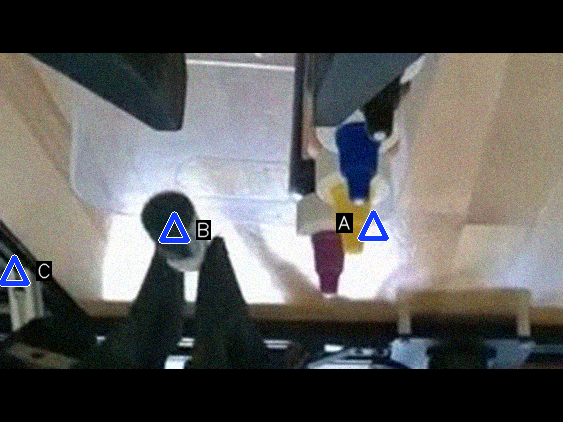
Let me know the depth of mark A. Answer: It's 48.7 cm away.
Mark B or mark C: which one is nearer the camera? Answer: Mark B is nearer.
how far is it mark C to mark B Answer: Somewhere around 38.2 cm.
